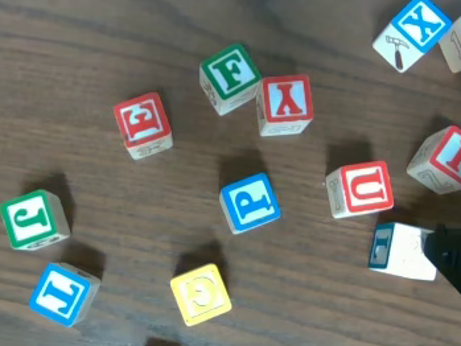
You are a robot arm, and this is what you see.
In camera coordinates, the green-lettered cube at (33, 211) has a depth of 10.5 inches.
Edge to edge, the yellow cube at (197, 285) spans 1.2 inches.
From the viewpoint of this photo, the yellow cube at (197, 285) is 10.3 inches away.
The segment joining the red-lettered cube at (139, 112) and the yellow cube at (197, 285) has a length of 4.5 inches.
